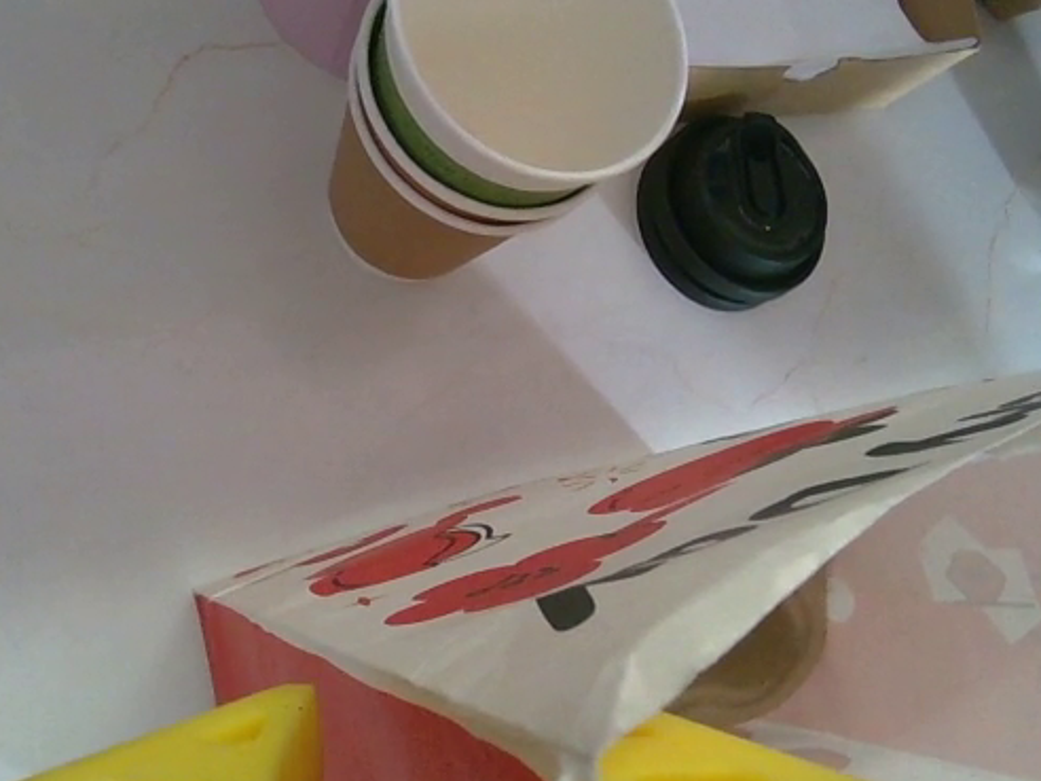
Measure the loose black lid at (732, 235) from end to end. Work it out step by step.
Physical size ≈ 8.6 cm
Opposite edges: (732, 115), (732, 310)
Apparent size = 310 - 115 = 195 px
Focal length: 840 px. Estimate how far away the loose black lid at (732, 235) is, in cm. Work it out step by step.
Depth = focal length * physical size / apparent size = 840 * 8.6 / 195 = 37.0 cm
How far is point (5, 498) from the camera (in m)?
0.28
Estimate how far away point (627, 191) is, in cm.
38.2
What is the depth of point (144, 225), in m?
0.31
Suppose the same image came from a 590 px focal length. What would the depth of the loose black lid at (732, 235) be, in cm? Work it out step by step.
Depth = focal length * physical size / apparent size = 590 * 8.6 / 195 = 26.0 cm
